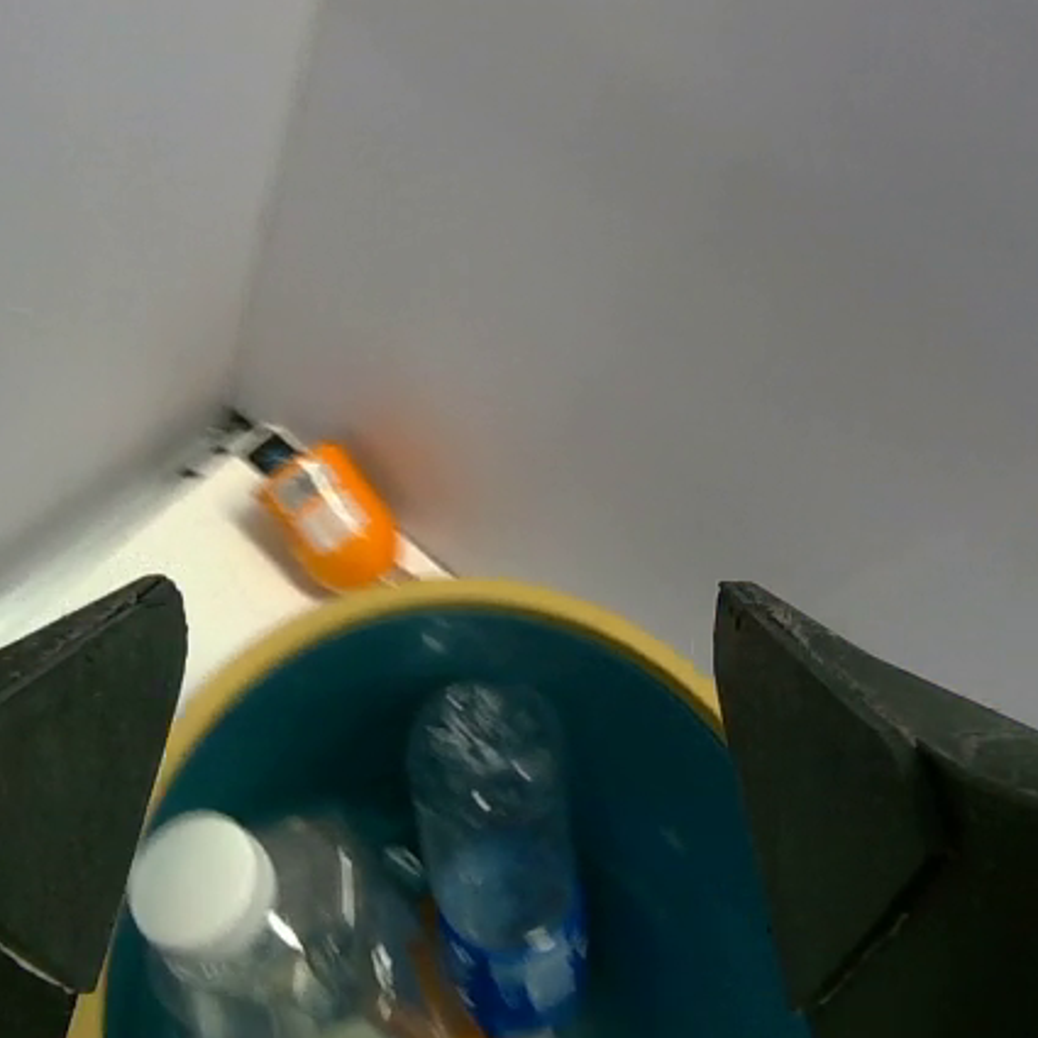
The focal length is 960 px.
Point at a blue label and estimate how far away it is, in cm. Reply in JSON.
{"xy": [514, 980], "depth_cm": 38.4}
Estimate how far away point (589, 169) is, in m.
0.410
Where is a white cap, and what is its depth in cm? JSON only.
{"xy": [206, 887], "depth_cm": 27.3}
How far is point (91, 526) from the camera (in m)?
0.621
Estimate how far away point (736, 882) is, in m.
0.352
